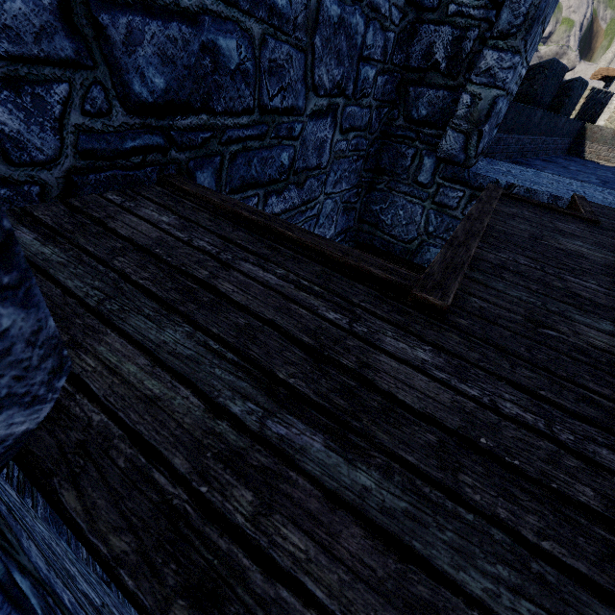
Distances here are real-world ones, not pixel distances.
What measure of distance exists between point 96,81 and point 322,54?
241cm

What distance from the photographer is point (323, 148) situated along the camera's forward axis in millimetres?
4020

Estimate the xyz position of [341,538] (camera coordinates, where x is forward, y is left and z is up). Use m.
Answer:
(0.68, -0.08, -0.51)

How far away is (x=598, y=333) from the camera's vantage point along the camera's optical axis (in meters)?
1.55

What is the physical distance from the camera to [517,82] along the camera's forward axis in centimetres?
506

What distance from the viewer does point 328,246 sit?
1.69m

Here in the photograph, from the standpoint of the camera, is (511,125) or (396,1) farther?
(511,125)

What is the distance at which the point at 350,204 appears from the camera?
222 inches

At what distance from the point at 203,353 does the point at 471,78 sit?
5.36m

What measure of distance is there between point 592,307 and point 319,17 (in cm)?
337

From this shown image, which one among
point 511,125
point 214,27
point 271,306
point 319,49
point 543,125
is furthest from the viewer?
point 543,125

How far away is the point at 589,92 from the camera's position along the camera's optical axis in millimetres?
10250

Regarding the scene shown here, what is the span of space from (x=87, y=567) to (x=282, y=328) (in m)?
3.58

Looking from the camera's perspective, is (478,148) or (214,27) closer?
(214,27)

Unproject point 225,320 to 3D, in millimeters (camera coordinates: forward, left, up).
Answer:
(1156, 309, -49)

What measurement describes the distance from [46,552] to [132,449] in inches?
37.1

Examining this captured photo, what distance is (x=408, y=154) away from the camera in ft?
17.3

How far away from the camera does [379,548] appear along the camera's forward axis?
0.68 metres

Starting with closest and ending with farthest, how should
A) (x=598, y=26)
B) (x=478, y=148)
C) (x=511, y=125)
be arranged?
(x=478, y=148)
(x=511, y=125)
(x=598, y=26)

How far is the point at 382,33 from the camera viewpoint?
3.99 metres

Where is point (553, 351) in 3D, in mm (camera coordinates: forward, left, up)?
(1366, -1091, -194)

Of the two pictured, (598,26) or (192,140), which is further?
(598,26)

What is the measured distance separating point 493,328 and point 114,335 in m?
1.56
